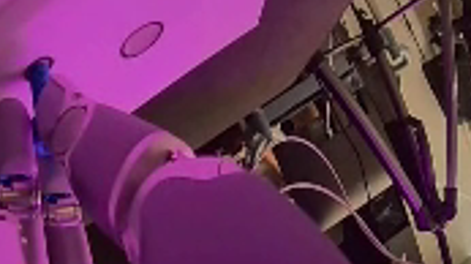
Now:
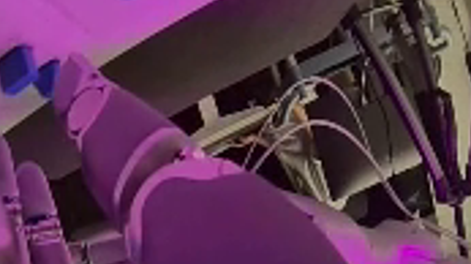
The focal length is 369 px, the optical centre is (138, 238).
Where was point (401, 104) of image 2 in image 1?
[369, 135]
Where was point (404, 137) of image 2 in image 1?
[374, 164]
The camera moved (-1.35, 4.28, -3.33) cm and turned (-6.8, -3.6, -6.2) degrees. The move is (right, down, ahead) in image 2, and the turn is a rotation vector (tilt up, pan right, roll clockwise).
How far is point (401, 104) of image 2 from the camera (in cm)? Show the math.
Same point in image 1: (369, 135)
Lens distortion: too large to triangulate
Depth ≈ 55.6 cm
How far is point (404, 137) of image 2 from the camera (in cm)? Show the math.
Same point in image 1: (374, 164)
Lens distortion: too large to triangulate
Depth ≈ 125.0 cm
